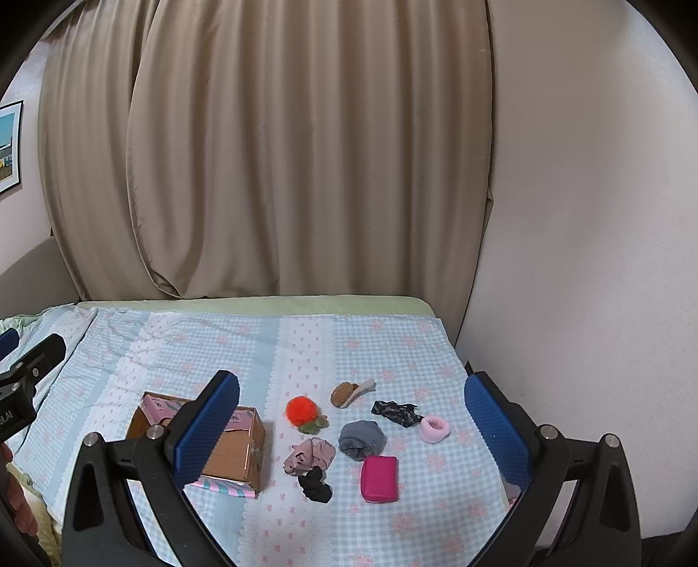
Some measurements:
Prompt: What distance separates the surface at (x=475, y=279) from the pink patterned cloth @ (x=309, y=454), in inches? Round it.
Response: 34 inches.

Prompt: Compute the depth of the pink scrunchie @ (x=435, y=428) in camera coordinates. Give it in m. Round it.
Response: 0.53 meters.

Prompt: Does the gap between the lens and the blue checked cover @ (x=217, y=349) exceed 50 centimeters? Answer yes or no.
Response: Yes.

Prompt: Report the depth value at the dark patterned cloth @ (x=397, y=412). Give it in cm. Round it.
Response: 57 centimeters.

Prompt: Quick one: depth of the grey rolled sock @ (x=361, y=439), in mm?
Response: 485 millimeters.

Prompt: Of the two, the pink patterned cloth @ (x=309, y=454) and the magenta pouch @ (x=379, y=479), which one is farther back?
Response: The pink patterned cloth.

